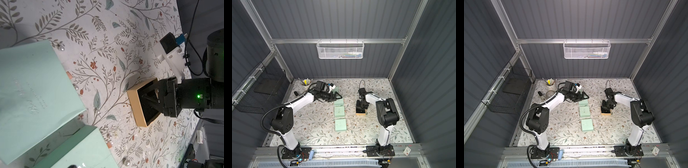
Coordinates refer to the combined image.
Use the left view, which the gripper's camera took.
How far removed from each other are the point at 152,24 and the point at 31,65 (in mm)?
336

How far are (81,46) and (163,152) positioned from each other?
0.348 metres

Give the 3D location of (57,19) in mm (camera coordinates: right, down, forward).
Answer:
(-76, -88, 227)

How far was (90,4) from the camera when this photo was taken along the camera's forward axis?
0.266m

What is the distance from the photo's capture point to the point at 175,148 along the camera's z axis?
0.406 metres

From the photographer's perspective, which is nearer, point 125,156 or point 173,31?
point 125,156

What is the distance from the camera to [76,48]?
23.9cm

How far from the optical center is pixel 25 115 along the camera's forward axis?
157mm

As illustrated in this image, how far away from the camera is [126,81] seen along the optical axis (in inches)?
11.85

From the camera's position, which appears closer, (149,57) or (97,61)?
(97,61)

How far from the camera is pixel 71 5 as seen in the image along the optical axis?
0.244m

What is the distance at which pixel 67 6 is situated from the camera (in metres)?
0.239

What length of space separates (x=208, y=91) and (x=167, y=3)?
397 mm

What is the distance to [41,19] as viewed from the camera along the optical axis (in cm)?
21.5

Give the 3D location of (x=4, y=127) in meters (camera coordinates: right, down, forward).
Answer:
(-0.098, 0.040, 0.146)

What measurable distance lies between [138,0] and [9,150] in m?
0.381

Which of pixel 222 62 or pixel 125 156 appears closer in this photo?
pixel 222 62
